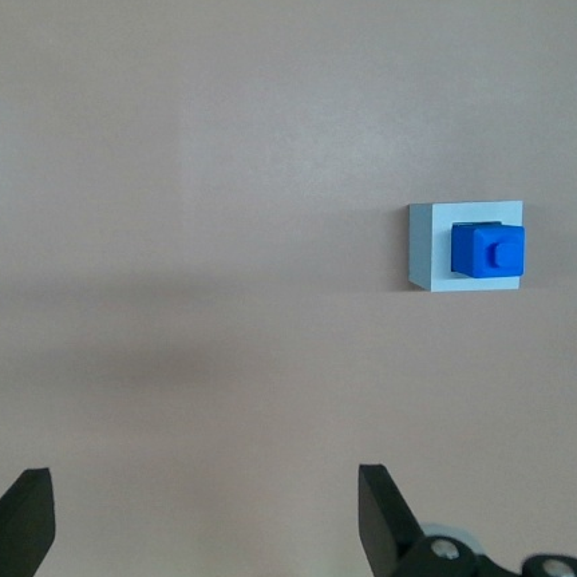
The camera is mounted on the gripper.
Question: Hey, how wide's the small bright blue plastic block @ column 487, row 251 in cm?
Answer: 6.7 cm

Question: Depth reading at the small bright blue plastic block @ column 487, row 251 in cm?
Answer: 46.5 cm

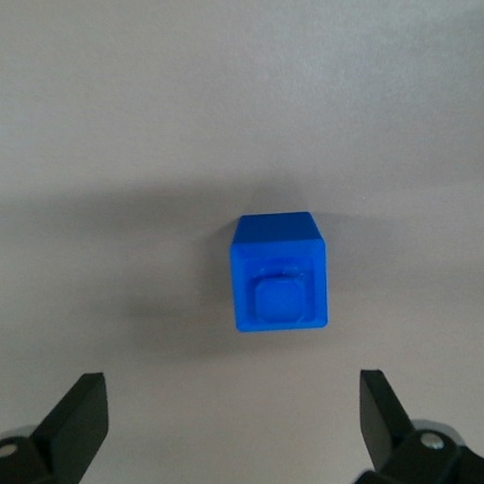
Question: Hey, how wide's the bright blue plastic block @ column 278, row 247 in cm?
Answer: 4.5 cm

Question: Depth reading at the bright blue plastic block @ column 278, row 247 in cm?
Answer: 20.7 cm

